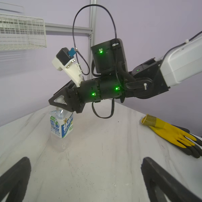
### Is the surface at (x=86, y=46) nearer to the point the photo was taken from than the blue-and-white label seen at (x=64, y=126)?
(A) Yes (B) No
B

### quick q: the surface at (x=61, y=148) under 96 cm from the cam?
(A) No (B) Yes
B

### Identify whichever of the yellow-and-black glove seen at (x=169, y=130) and the surface at (x=98, y=181) lies farther from the camera.
(A) the yellow-and-black glove seen at (x=169, y=130) (B) the surface at (x=98, y=181)
A

### Tell me the distance from the viewpoint to the surface at (x=63, y=36).
(A) 61 cm (B) 26 cm (C) 40 cm (D) 17 cm
A

### Need to know the nearer one: the surface at (x=79, y=192) or the surface at (x=34, y=14).
(A) the surface at (x=34, y=14) (B) the surface at (x=79, y=192)
B

### what is distance of the surface at (x=5, y=58) to the camera
(A) 22 cm (B) 43 cm
B

